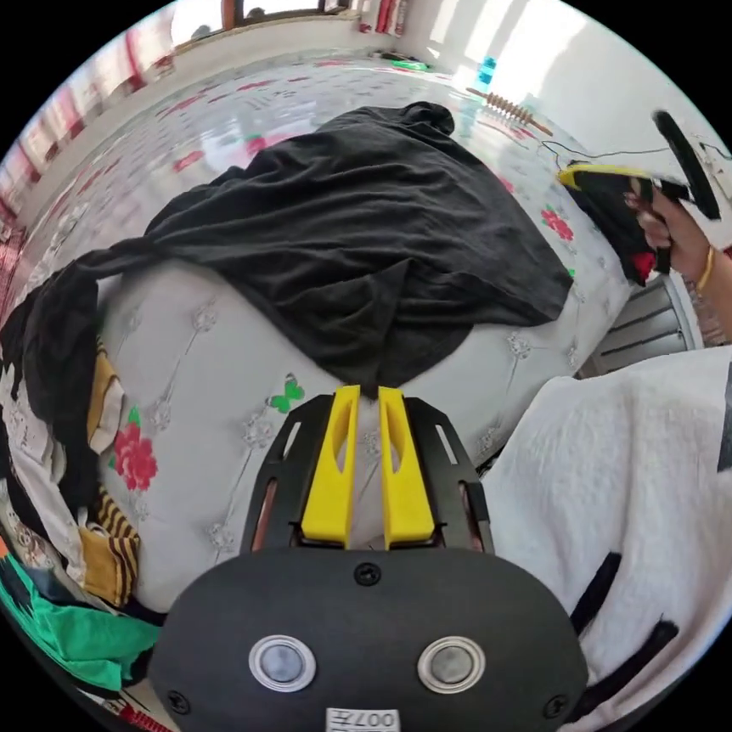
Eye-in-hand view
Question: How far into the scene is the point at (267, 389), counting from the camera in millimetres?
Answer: 218

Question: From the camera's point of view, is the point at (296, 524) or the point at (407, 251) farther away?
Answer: point at (407, 251)

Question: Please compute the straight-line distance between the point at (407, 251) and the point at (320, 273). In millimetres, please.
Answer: 104

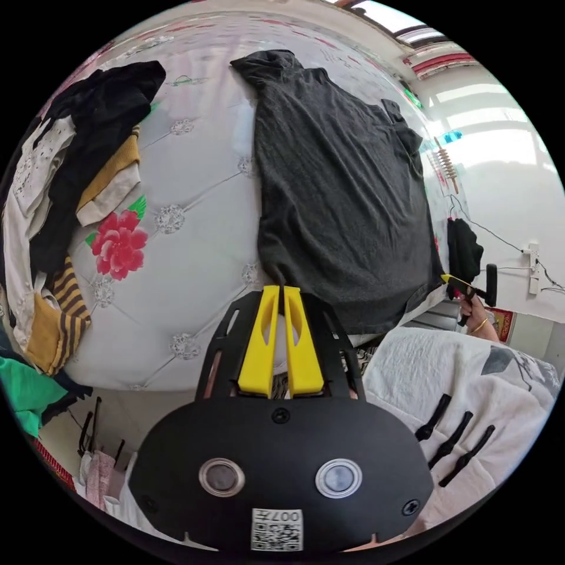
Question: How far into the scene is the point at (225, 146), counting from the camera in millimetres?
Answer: 160

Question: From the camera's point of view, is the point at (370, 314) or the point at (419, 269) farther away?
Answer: point at (419, 269)

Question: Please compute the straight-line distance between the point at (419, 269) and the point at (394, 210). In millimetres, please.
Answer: 184

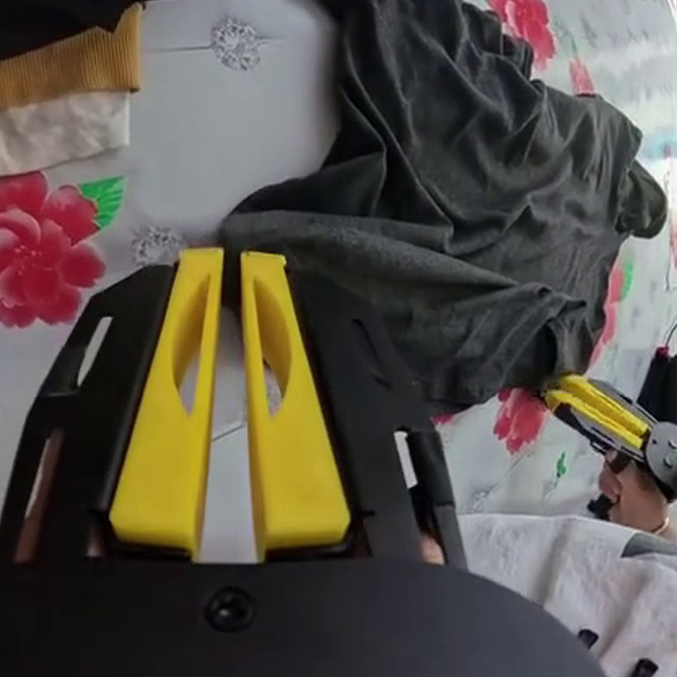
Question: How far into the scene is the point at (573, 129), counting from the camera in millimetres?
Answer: 455

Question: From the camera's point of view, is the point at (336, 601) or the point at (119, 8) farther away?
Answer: point at (119, 8)

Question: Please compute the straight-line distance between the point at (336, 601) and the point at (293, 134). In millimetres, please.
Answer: 269

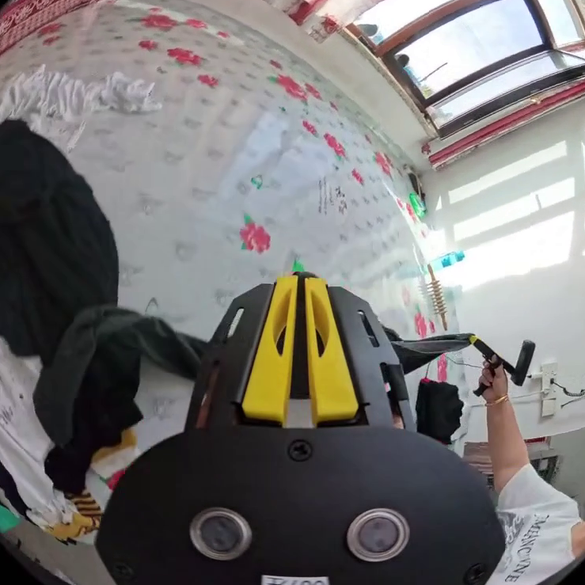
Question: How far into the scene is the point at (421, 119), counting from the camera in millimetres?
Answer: 1130

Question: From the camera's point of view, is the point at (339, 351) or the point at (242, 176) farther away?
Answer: point at (242, 176)

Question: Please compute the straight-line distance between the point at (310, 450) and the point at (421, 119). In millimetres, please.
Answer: 1918

